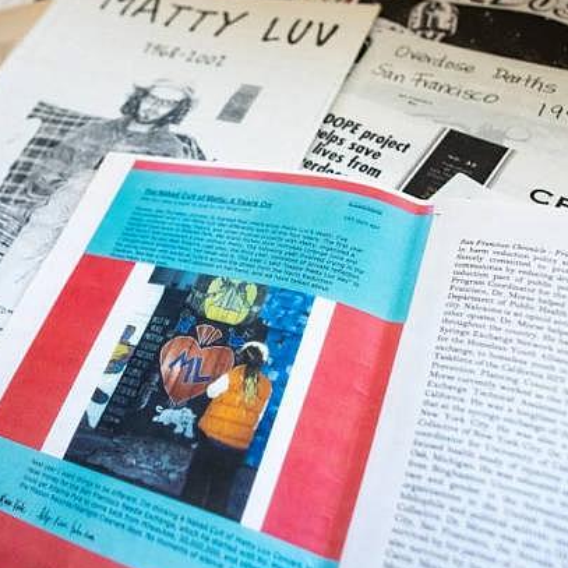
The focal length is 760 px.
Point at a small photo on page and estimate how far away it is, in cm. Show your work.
Pixel: (193, 388)
Edge pixels: (134, 483), (260, 285)
Span in pixels = √((260 − 134)² + (483 − 285)²) = 235 px
Real span ≈ 9.6 cm
Depth = focal length × real span / span in pixels = 760 × 9.6 / 235 = 31.0 cm
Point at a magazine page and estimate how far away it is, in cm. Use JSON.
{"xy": [90, 113], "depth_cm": 41.0}
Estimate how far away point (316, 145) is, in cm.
38.0
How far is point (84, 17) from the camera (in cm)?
45.7
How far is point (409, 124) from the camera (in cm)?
38.1
